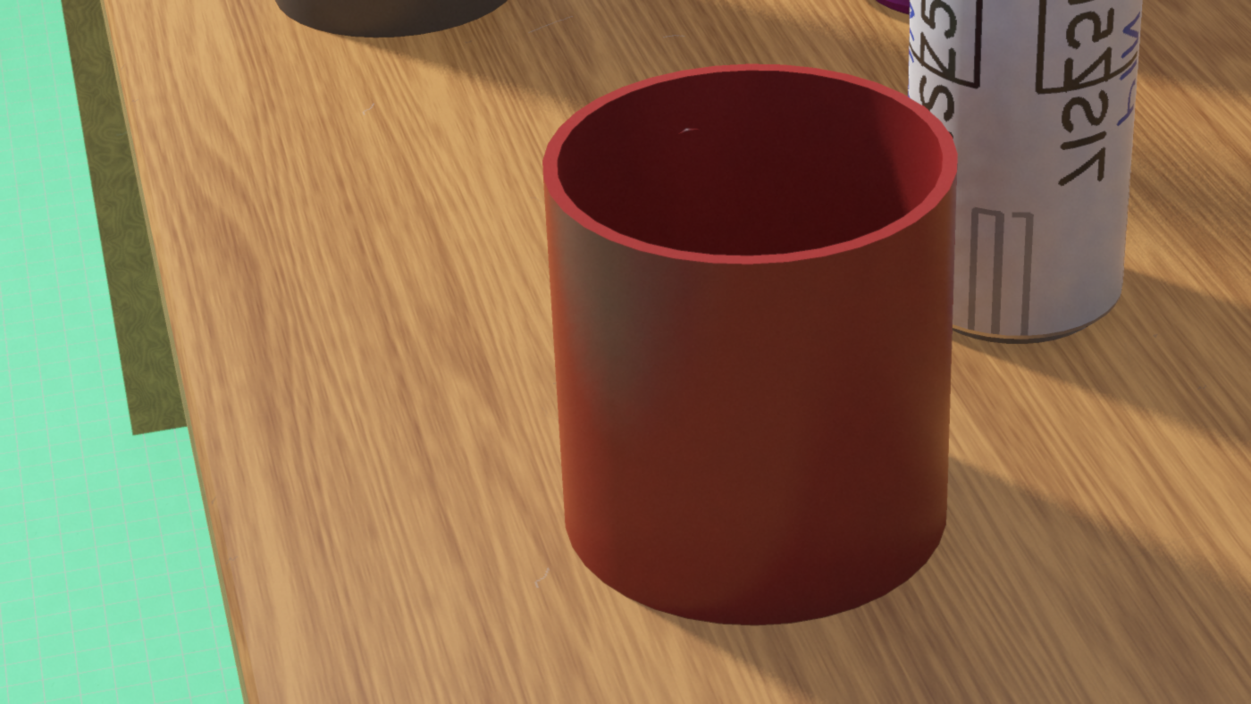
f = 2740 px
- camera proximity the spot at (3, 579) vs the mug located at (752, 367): The mug located at (752, 367)
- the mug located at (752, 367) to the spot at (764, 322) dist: 1.1 cm
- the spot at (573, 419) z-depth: 57.1 cm
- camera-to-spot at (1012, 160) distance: 62.6 cm
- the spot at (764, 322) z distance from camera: 53.0 cm
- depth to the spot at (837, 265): 52.7 cm
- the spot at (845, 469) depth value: 55.3 cm
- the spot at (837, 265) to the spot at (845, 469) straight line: 4.9 cm
